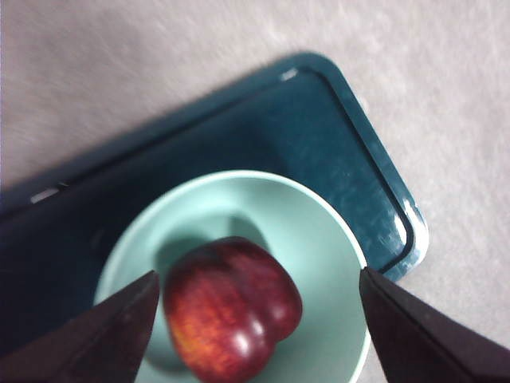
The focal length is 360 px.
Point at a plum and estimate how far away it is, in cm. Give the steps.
Position in the image: (232, 307)
Edges: (178, 353), (278, 262)
Size in pixels = √((278 - 178)² + (353 - 262)²) = 135 px
Actual size ≈ 6.1 cm
Depth = focal length × actual size / size in pixels = 360 × 6.1 / 135 = 16.3 cm
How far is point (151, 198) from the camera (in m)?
0.207
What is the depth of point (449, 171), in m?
0.271
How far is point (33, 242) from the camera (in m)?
0.188
